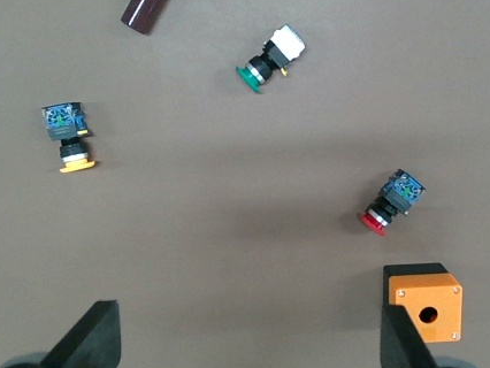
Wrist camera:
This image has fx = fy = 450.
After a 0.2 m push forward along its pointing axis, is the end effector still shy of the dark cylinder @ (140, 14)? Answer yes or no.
yes
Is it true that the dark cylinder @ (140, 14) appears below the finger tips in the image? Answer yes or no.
No.
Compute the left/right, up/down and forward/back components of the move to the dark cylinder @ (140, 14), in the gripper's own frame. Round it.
Measured from the fingertips in the end effector's frame, the dark cylinder @ (140, 14) lies 6 in to the left, 7 in up and 14 in forward.
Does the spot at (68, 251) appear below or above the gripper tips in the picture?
In the picture, the spot at (68, 251) is above the gripper tips.
